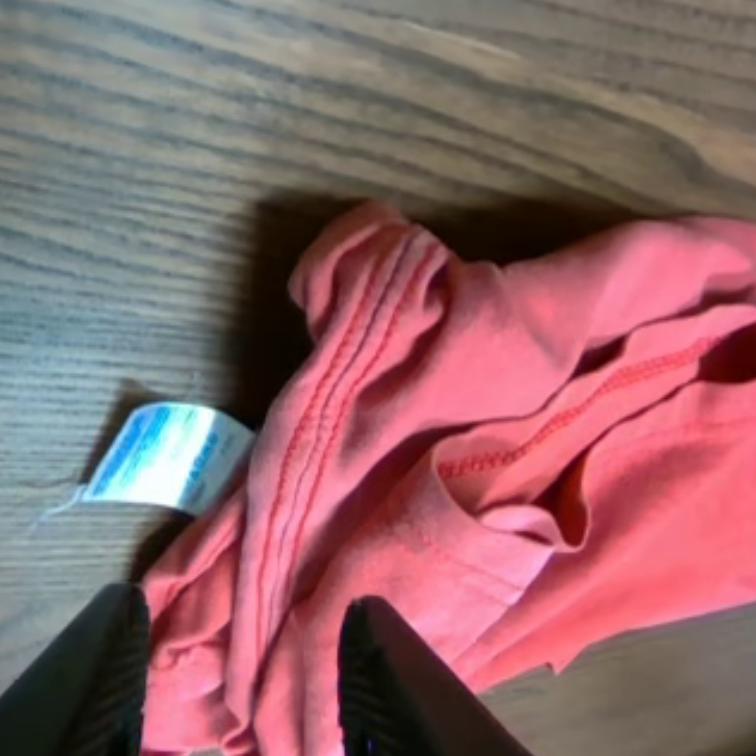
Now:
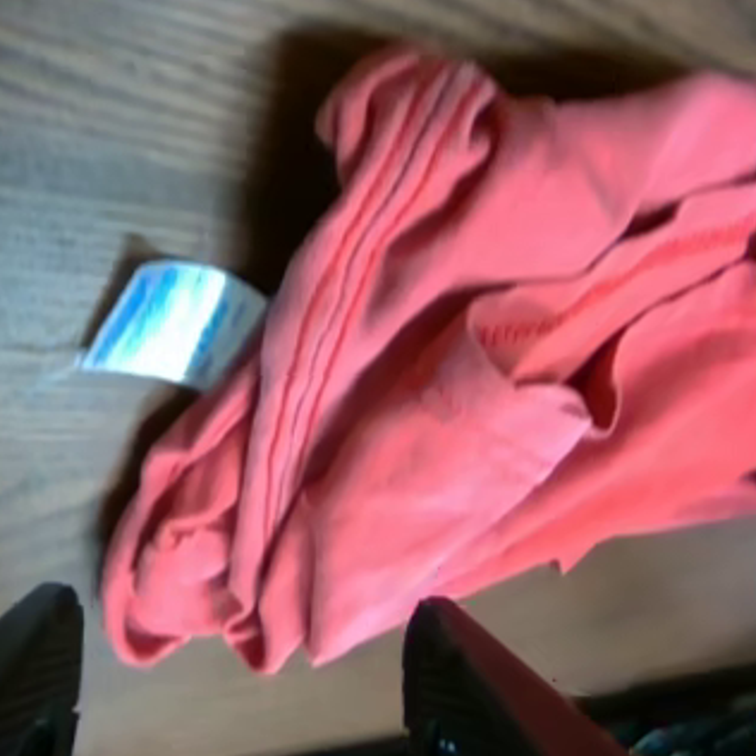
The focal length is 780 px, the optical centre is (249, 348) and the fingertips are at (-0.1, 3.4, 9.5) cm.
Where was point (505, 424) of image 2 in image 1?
[473, 554]
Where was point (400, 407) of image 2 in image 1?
[376, 539]
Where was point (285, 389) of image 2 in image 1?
[269, 519]
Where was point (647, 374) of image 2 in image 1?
[616, 486]
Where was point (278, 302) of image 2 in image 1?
[260, 443]
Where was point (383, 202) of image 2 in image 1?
[350, 359]
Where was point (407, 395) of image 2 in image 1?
[382, 528]
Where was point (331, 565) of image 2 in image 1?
[320, 684]
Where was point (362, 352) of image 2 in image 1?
[339, 487]
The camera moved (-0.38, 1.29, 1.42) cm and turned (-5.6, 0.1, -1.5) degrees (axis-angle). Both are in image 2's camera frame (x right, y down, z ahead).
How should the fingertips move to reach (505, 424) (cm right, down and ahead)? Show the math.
In image 1: (473, 554)
Lens distortion: small
Corrected for the turn = (473, 554) rotated by (5.6, -0.1, 1.5) degrees = (462, 480)
Shift in y = 480 - 424 = 56 px
Pixels from centre = 480 - 348 = 132 px
Depth = (focal length × move down - pixels from centre × move ahead) / shift = (780 × 1.29 - 132 × 1.42) / 56 = (1006.2 - 187.44) / 56 = 818.76 / 56 = 14.6 cm
Right of the camera = (x - centre x) × depth / focal length = (505 - 249) × 14.6 / 780 = 4.8 cm
Down from the camera = (y - centre y) × depth / focal length = (424 - 348) × 14.6 / 780 = 1.4 cm
Offset = (right, down, depth) - fingertips = (4.8, 1.4, 14.6) - (-0.1, 3.4, 9.5) = (4.9, -2.0, 5.1) cm
Would the fingertips close on that exact spot? no
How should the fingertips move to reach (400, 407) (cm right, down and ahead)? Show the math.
In image 1: (376, 539)
Lens distortion: small
Corrected for the turn = (376, 539) rotated by (5.6, -0.1, 1.5) degrees = (368, 463)
Shift in y = 463 - 407 = 56 px
Pixels from centre = 463 - 348 = 115 px
Depth = (focal length × move down - pixels from centre × move ahead) / shift = (780 × 1.29 - 115 × 1.42) / 56 = (1006.2 - 163.3) / 56 = 842.9 / 56 = 15.1 cm
Right of the camera = (x - centre x) × depth / focal length = (400 - 249) × 15.1 / 780 = 2.9 cm
Down from the camera = (y - centre y) × depth / focal length = (407 - 348) × 15.1 / 780 = 1.1 cm
Offset = (right, down, depth) - fingertips = (2.9, 1.1, 15.1) - (-0.1, 3.4, 9.5) = (3.0, -2.3, 5.6) cm
Would the fingertips close on that exact spot? no
